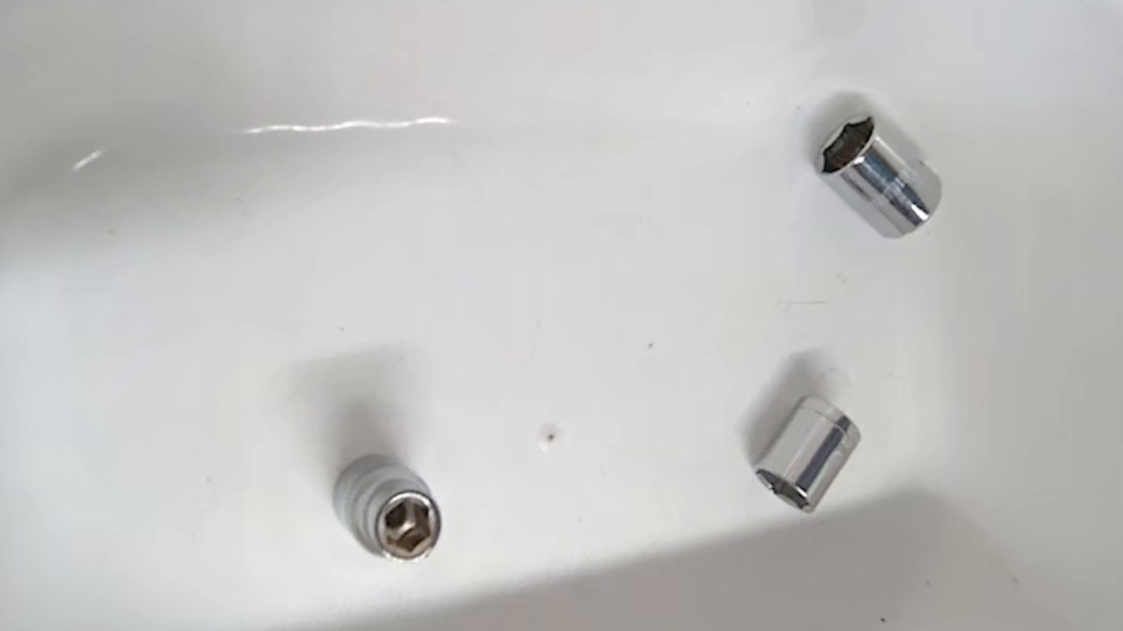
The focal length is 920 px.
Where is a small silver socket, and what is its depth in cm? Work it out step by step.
Pixel: (800, 462)
Opposite edges: (777, 497), (836, 408)
Span in the image = √((836 - 777)² + (497 - 408)²) = 107 px
True span ≈ 2.4 cm
Depth = focal length · true span / span in the image = 920 · 2.4 / 107 = 20.6 cm
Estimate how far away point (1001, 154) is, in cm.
20.9
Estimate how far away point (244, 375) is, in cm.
18.0
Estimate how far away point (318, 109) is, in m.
0.178
